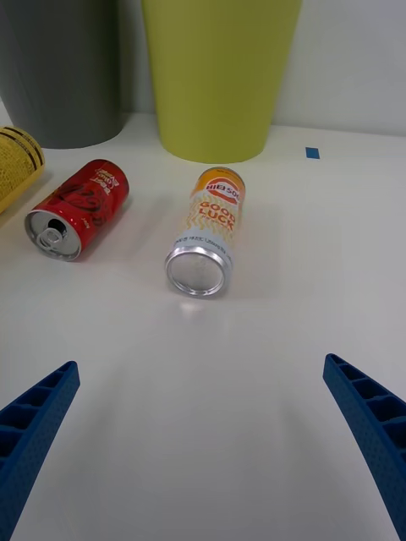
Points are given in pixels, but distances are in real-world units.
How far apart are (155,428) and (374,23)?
0.575 metres

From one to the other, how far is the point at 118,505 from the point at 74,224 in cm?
20.0

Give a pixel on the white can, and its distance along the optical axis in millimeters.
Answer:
(205, 241), 244 millimeters

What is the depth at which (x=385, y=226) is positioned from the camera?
35.9cm

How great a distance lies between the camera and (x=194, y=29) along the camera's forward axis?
1.101 feet

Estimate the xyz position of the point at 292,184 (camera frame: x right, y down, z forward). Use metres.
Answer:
(0.114, -0.109, 0.418)

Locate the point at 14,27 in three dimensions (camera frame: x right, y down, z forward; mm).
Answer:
(-199, -260, 351)

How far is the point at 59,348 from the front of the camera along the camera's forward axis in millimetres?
234

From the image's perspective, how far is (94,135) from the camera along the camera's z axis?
475 mm

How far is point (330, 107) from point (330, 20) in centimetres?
11.9

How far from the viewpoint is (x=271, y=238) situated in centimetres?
33.6

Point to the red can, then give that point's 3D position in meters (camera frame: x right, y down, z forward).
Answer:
(77, 210), at (-0.104, -0.051, 0.278)

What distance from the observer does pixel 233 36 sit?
0.337 meters

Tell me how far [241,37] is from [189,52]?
0.185ft

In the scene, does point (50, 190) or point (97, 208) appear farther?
point (50, 190)

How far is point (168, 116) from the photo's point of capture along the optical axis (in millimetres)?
428

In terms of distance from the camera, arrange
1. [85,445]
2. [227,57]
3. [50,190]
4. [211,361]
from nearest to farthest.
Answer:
[85,445], [211,361], [227,57], [50,190]

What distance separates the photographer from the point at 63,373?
14.7cm

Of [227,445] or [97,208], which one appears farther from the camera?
[97,208]
